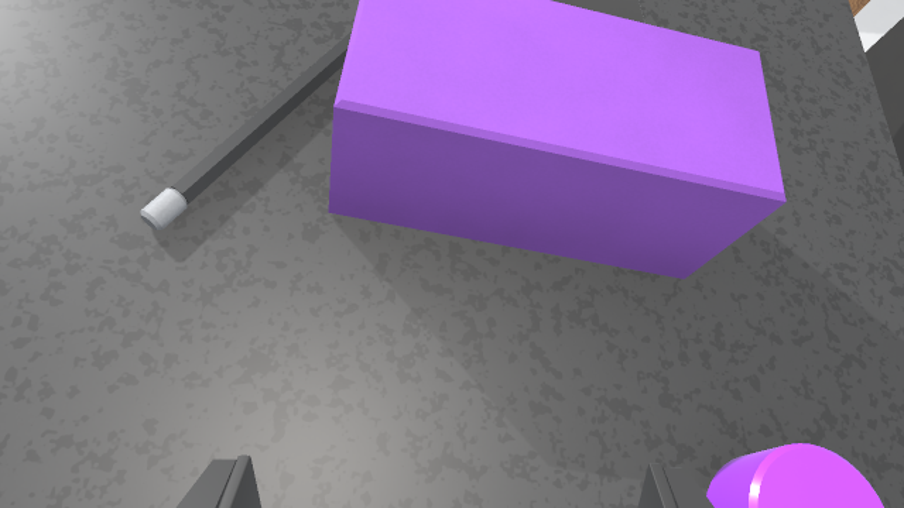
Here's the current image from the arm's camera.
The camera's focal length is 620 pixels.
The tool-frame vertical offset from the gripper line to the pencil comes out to 2.7 cm up.
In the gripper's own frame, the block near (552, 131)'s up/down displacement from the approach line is 3.9 cm up.
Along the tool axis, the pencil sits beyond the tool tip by 9.5 cm.
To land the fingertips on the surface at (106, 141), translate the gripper 9.7 cm to the left, 2.7 cm up and 9.4 cm forward.
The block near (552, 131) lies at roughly 14.2 cm from the camera.
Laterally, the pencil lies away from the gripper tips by 5.9 cm to the left.
